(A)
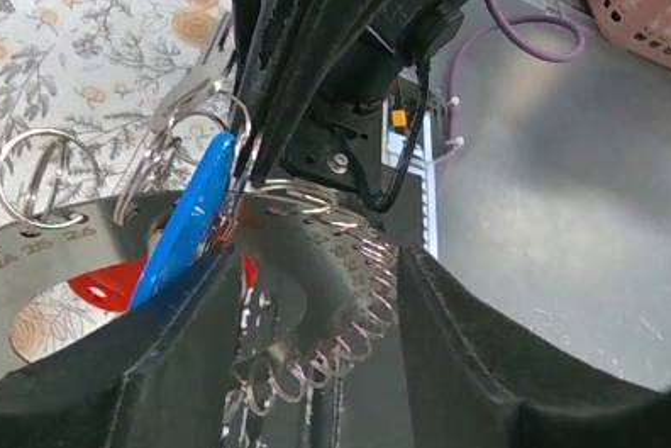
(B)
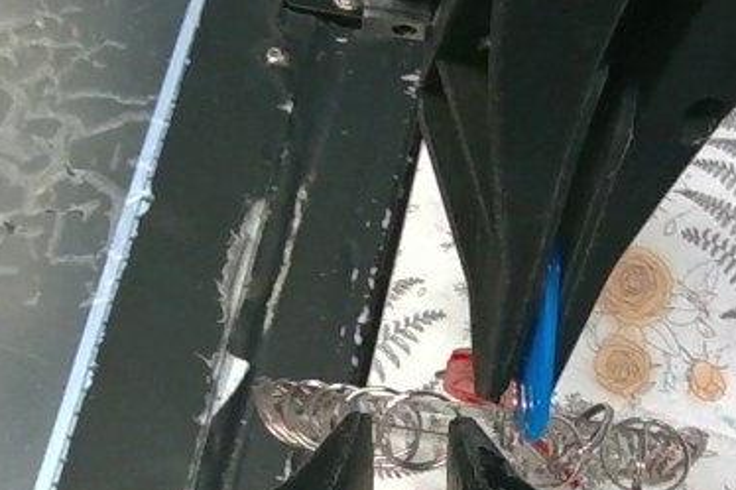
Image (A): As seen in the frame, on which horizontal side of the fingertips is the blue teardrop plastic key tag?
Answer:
left
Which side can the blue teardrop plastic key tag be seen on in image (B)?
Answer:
right
